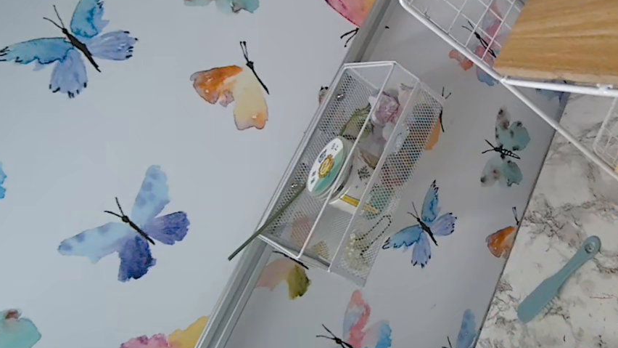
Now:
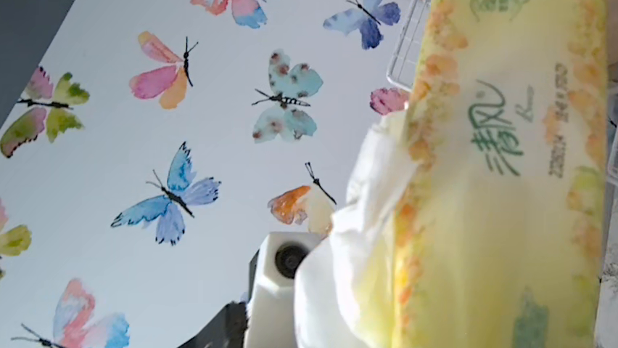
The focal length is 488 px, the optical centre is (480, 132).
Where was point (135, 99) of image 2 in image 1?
out of view
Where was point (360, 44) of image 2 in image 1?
out of view
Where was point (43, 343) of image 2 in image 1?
out of view
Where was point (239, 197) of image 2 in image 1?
[157, 62]
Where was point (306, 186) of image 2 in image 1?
[237, 66]
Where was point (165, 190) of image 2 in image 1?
[66, 33]
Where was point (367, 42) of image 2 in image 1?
out of view
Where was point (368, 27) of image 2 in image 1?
out of view
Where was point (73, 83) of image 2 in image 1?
out of view
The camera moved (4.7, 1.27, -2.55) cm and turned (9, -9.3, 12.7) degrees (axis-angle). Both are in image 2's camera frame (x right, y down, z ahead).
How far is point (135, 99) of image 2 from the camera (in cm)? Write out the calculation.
Match in image 1: out of view, so can't triangulate
Depth by eye ≈ 72.3 cm
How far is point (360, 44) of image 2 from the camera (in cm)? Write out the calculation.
Match in image 1: out of view, so can't triangulate
Depth by eye ≈ 86.2 cm
